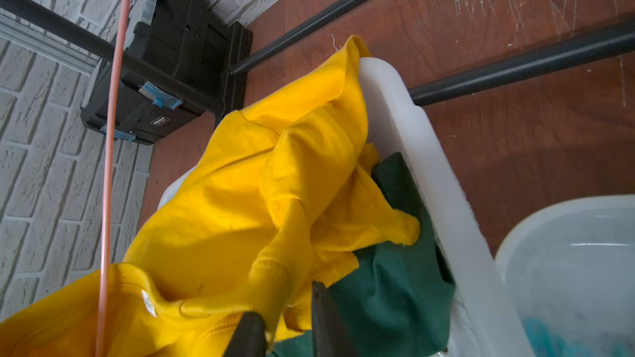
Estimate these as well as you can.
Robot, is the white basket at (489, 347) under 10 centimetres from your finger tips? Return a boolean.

True

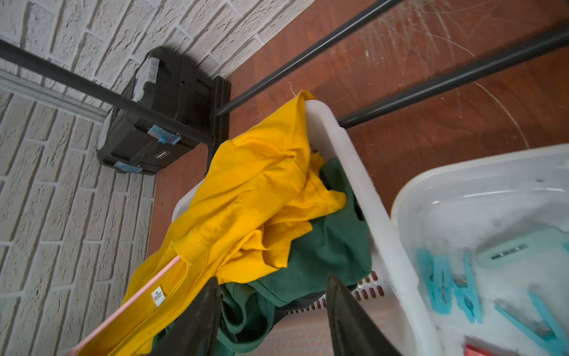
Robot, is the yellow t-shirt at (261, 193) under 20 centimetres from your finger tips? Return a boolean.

True

